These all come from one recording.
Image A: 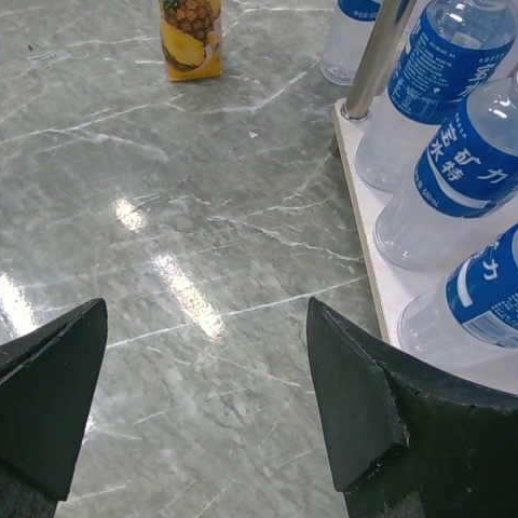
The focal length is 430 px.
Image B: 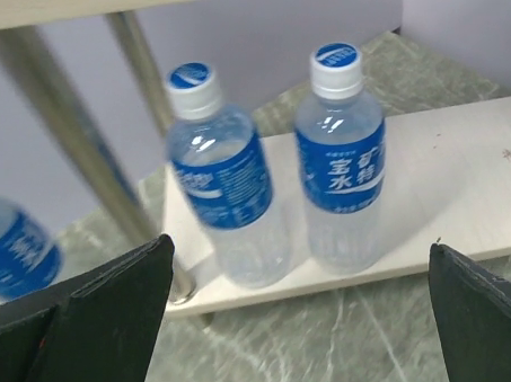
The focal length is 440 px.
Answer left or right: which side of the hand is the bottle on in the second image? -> right
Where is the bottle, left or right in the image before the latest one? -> right
